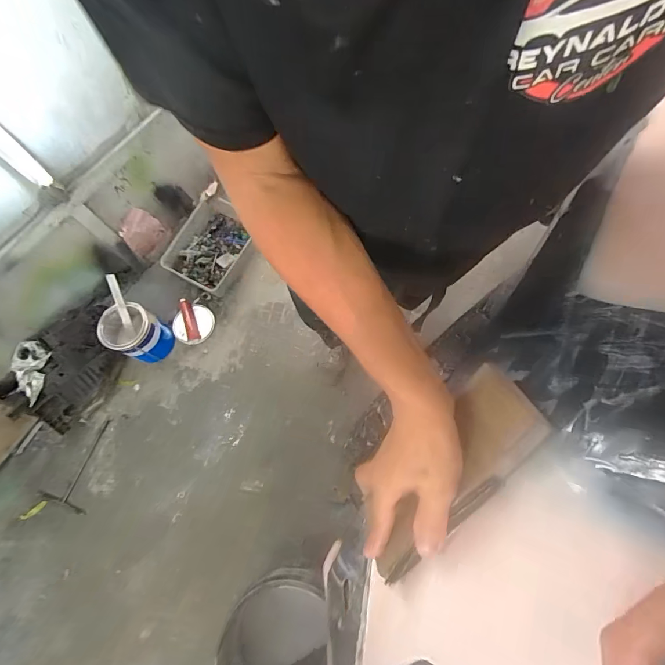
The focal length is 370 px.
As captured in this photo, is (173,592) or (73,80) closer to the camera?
(73,80)

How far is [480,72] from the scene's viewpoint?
7.48 inches

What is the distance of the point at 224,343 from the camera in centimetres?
151.7

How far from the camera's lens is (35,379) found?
1289 millimetres

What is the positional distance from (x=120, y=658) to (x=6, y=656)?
0.337 metres

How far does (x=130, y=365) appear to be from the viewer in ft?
4.889

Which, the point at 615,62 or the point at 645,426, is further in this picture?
the point at 645,426

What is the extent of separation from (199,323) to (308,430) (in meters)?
0.634

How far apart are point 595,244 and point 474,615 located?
327 mm

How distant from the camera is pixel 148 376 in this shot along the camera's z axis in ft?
4.944

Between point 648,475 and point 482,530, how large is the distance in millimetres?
123

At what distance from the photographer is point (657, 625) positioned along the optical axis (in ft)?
0.552

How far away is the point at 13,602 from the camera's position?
1.165 meters

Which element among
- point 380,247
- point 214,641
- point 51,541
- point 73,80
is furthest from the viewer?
point 51,541

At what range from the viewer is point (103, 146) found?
121.1cm

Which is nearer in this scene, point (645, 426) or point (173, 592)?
point (645, 426)

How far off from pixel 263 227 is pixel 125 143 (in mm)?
1313

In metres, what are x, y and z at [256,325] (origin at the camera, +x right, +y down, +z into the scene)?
(-0.318, -0.028, 1.559)

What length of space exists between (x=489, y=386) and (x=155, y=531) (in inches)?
54.40

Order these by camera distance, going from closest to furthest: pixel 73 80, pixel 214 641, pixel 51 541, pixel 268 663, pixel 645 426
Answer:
pixel 645 426
pixel 268 663
pixel 73 80
pixel 214 641
pixel 51 541

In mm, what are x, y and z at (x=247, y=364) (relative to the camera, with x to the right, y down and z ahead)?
(-339, 126, 1494)

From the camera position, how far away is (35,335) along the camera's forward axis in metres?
1.402

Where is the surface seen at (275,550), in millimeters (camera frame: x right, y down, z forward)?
(-177, 676, 1157)
